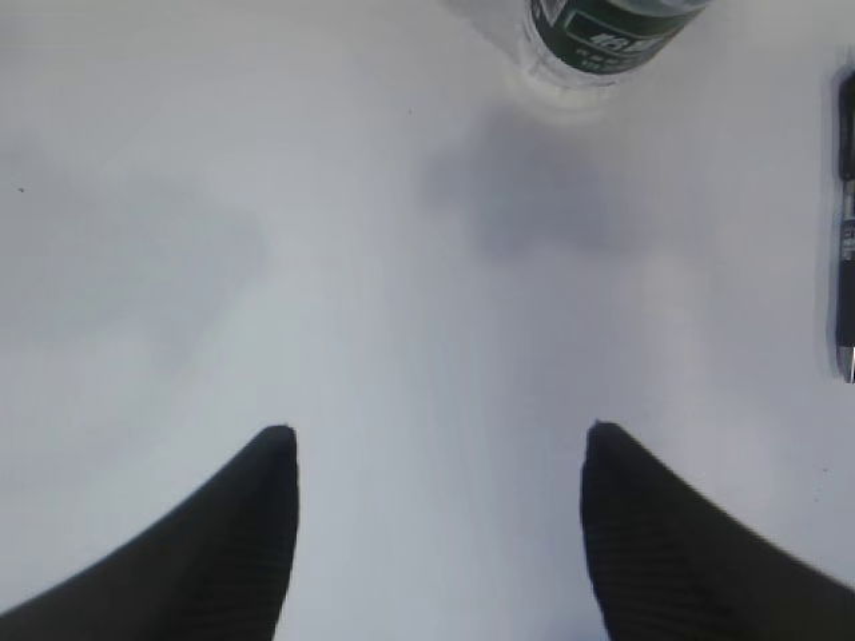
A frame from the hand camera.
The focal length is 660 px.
Query: By how much should the gripper move forward to bring its tips level with the pen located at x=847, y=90?
Result: about 19.3 cm
Query: how about the bottle, up or down from the gripper's centerline in the gripper cam?
Result: up
Query: The pen is the target. How far do I shift sideways and vertically to align?
Result: right by 17.4 cm / up by 5.5 cm
Query: Quick one: lateral offset from the jaws to the bottle?
Result: right by 5.1 cm
